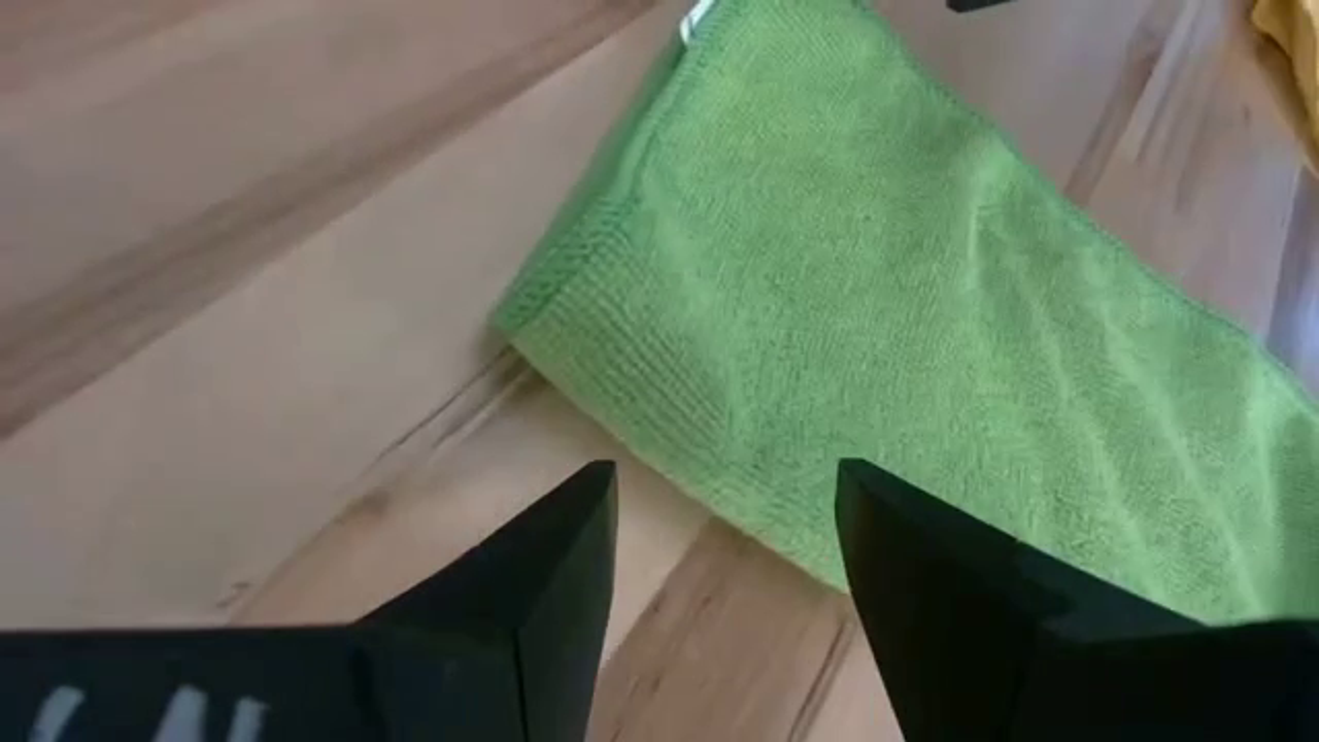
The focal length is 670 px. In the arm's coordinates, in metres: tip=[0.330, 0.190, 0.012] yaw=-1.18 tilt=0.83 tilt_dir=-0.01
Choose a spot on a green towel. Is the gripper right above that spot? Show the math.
Green towel: pixel (817, 289)
Going straight down, the gripper lands at: (677, 508)
Gap right in the picture: about 0.036 m
Gap up in the picture: about 0.056 m
Picture right, in the arm's axes = (cos(yaw), sin(yaw)) = (cos(-1.18), sin(-1.18)) = (0.381, -0.925)
Picture up, in the arm's axes = (-sin(yaw), cos(yaw)) = (0.925, 0.381)
Move = gap right * picture right + gap up * picture up = 0.036 * (0.381, -0.925) + 0.056 * (0.925, 0.381) = (0.066, -0.012) m
Target = tip + move = (0.330, 0.190) + (0.066, -0.012) = (0.396, 0.178) m
Length of the move = sqrt(0.066^2 + (-0.012)^2) = 0.067 m
Lined up (within 0.02 m)? 0.067 >= 0.02, so no
